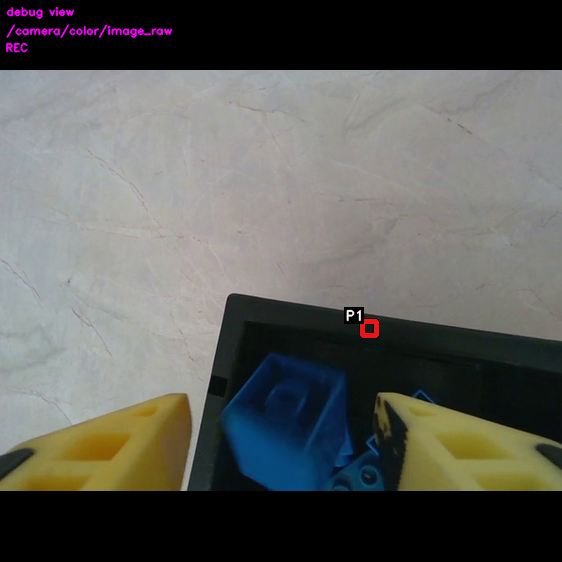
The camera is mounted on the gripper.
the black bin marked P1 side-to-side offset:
Right: 0.030 m
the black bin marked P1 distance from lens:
0.118 m
